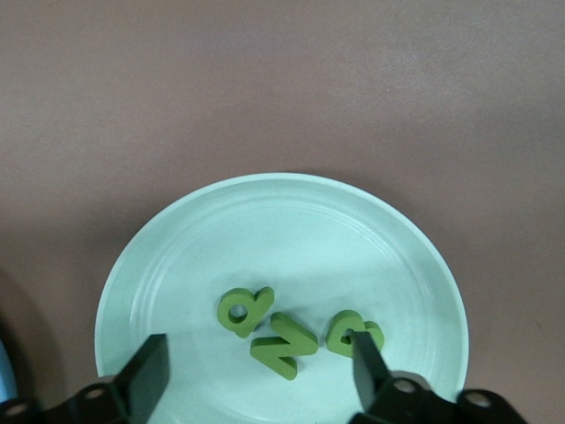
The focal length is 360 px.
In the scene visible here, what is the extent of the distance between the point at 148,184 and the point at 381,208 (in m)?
0.128

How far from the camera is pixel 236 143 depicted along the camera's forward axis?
0.196 metres

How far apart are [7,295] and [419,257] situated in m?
0.242

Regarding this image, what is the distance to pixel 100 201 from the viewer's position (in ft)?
0.668

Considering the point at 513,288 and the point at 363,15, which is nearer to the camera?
the point at 363,15

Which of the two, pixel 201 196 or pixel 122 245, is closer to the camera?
pixel 201 196

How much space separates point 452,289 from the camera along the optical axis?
18.0 centimetres

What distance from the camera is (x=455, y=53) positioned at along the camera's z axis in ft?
0.609

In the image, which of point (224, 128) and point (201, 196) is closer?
point (201, 196)

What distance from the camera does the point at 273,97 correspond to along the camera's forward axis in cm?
19.2

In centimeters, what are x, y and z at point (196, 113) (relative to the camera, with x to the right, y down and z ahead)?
(-4.7, -5.4, 19.4)

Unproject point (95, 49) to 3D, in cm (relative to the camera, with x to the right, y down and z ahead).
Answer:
(-10.0, -8.7, 19.0)

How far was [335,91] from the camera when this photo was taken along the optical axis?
190mm

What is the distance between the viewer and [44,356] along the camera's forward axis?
0.725 feet

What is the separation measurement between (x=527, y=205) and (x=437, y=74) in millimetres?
90

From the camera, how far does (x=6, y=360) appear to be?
0.207 meters

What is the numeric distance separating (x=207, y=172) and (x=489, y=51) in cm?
16.4

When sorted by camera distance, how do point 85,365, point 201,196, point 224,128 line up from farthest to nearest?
point 85,365 > point 224,128 > point 201,196

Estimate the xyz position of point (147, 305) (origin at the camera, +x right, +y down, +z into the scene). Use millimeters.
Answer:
(-77, 53, 202)

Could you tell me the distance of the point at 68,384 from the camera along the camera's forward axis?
8.83 inches

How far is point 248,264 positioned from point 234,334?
0.146 ft

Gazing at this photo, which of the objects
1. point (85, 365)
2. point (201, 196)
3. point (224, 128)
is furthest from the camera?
point (85, 365)

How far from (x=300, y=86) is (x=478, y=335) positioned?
0.590 feet
